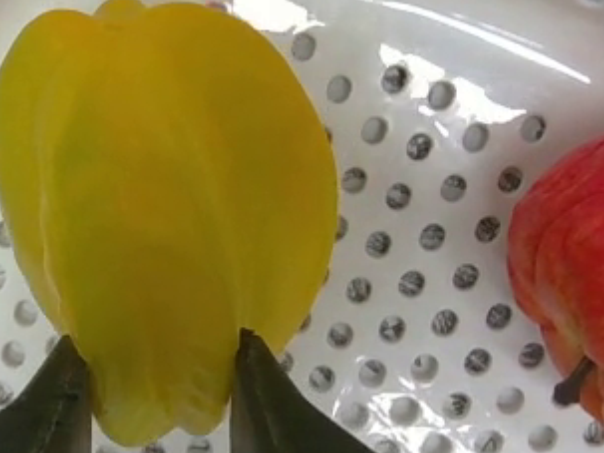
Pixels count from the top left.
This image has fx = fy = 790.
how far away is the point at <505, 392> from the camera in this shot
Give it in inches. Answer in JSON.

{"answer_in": 7.6}

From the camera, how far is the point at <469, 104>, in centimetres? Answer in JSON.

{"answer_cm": 18.0}

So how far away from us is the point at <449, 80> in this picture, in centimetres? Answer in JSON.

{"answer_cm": 18.0}

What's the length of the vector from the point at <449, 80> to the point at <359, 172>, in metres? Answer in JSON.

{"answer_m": 0.028}

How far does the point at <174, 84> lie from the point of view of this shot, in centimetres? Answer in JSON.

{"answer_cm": 12.0}

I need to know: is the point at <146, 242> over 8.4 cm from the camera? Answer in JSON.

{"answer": true}

